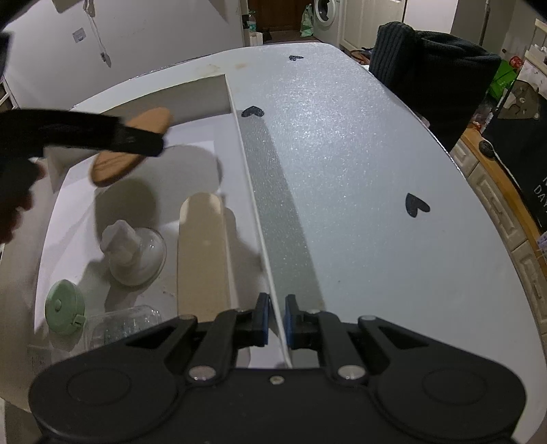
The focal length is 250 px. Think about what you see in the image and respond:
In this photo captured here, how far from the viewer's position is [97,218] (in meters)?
0.21

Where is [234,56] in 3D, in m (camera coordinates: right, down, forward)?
(-0.084, -0.337, 0.381)

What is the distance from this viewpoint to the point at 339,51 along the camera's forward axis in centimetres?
38.9

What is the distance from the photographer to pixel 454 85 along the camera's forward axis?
36.2 cm

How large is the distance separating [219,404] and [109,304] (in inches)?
7.11

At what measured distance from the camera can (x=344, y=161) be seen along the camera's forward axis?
239 millimetres

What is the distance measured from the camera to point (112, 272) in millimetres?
179

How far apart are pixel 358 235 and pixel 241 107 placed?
8.53 inches

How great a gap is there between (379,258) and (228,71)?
0.37m

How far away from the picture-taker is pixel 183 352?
67 millimetres

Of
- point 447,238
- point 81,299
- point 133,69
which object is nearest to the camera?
point 81,299

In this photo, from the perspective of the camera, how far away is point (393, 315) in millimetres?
166

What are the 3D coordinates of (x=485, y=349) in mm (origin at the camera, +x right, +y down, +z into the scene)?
(171, 94, 144)

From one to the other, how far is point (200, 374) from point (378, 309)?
149 millimetres

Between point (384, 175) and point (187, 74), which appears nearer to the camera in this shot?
point (384, 175)

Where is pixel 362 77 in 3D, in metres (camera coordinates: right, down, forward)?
(0.132, -0.255, 0.333)

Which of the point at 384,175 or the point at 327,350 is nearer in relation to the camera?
the point at 327,350

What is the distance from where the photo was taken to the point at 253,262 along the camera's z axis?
7.44 inches

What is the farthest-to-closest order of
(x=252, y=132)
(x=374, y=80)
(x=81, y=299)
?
(x=374, y=80), (x=252, y=132), (x=81, y=299)

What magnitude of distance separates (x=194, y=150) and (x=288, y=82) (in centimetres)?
18.1

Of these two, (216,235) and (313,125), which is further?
(313,125)

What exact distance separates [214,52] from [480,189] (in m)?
1.48

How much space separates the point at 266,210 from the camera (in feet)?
0.70
